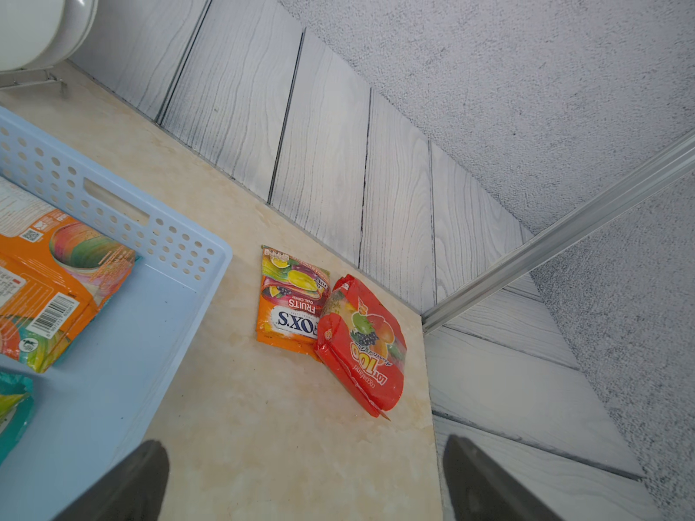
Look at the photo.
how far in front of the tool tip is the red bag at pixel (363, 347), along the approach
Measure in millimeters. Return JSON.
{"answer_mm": 250}
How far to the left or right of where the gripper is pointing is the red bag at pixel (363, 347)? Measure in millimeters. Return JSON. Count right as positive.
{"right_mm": 73}
